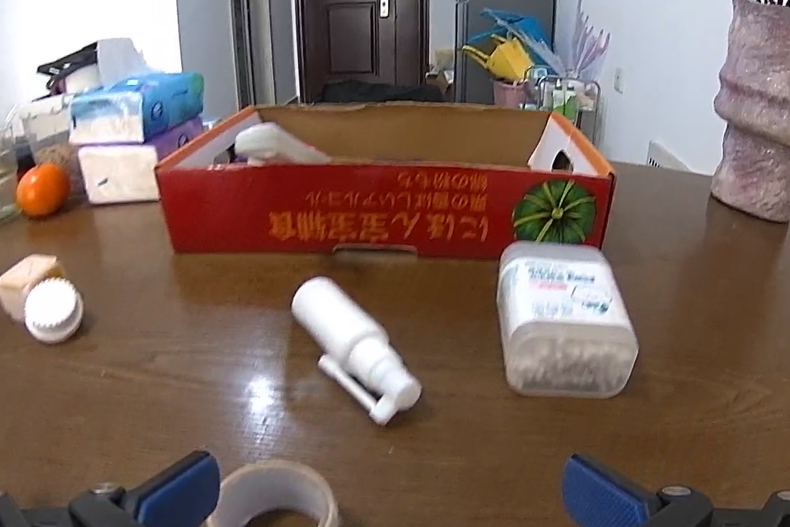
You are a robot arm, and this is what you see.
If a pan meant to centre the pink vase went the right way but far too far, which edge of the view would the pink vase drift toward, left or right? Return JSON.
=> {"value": "left"}
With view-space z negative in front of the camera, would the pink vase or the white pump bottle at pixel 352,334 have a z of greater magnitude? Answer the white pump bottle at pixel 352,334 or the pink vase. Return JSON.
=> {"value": "the pink vase"}
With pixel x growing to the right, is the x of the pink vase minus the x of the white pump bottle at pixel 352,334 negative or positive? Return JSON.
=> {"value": "positive"}
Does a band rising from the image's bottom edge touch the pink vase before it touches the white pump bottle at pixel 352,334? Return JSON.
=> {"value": "no"}
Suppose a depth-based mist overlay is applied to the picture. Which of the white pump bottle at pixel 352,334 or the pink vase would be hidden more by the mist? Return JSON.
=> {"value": "the pink vase"}
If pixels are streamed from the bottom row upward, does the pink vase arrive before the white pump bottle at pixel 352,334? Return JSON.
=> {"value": "no"}
